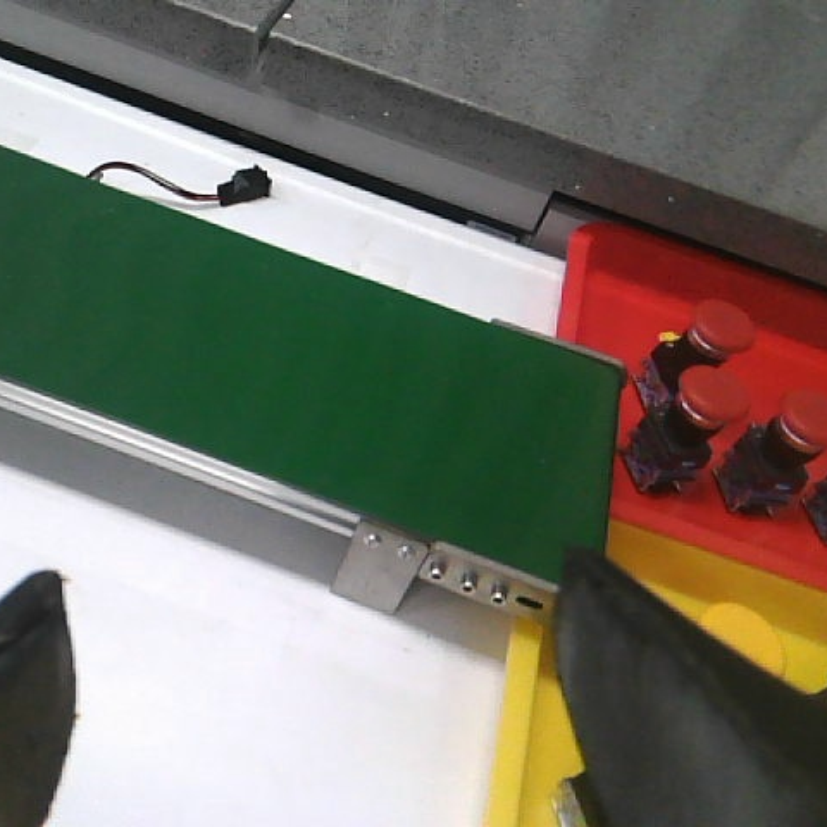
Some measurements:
Measured along the approach axis, the fingertips are short of the yellow tray at (817, 641) by 274 mm.
The planar move that aligns the end effector with the yellow tray at (817, 641) is 270 mm right and 210 mm down.
Measured against the claw, the long green conveyor belt at (460, 431) lies right.
